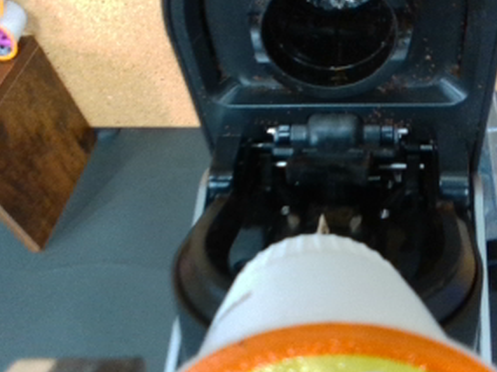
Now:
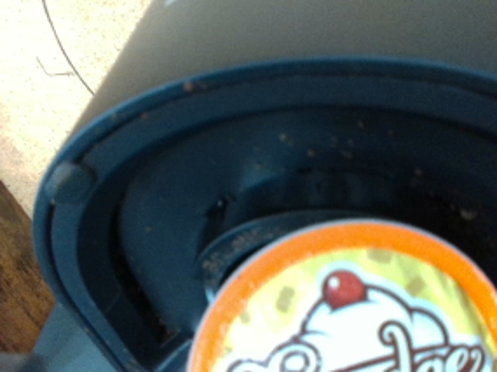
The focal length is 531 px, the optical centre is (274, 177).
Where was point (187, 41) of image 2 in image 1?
out of view
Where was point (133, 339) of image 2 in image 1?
[204, 71]
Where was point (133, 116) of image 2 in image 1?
out of view
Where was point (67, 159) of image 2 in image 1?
out of view
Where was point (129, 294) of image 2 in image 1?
[205, 37]
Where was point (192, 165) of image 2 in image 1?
out of view
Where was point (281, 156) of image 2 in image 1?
out of view
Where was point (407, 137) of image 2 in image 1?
out of view
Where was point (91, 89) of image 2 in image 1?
out of view
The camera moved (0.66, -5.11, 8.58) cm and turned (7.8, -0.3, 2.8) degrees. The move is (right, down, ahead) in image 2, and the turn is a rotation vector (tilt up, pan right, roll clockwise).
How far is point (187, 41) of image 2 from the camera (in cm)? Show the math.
Same point in image 1: out of view, so can't triangulate
Depth ≈ 8.2 cm
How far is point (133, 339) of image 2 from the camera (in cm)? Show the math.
Same point in image 1: (204, 71)
Lens distortion: small
With the camera's turn undone = (204, 71) rotated by (-7.8, 0.3, -2.8) degrees = (205, 148)
Parallax in y = 148 − 339 = -191 px
Pixels from centre = 148 − 177 = -29 px
Depth = (focal length × move down − pixels from centre × move ahead) / parallax = (531 × (-5.11) − (-29) × 8.58) / (-191) = (-2713.41 − (-248.82)) / (-191) = -2464.59 / (-191) = 12.9 cm
